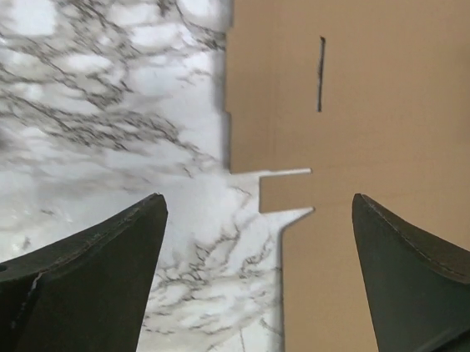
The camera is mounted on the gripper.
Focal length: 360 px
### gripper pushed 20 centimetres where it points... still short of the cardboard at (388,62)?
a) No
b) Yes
a

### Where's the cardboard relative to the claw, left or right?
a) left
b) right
b

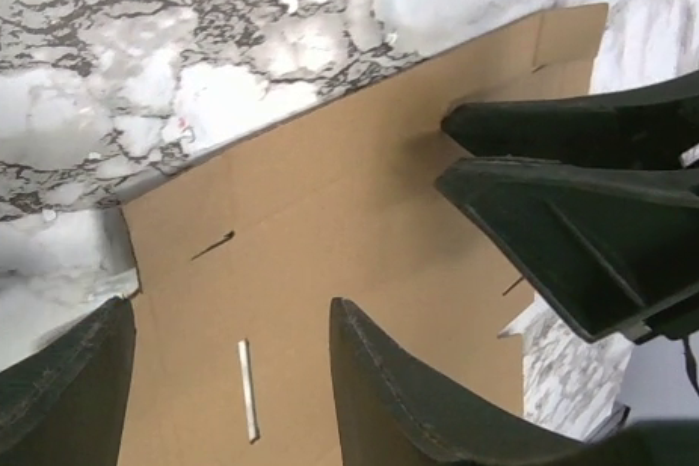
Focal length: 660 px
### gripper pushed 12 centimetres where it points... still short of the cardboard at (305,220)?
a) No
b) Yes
a

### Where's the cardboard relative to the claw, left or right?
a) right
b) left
a

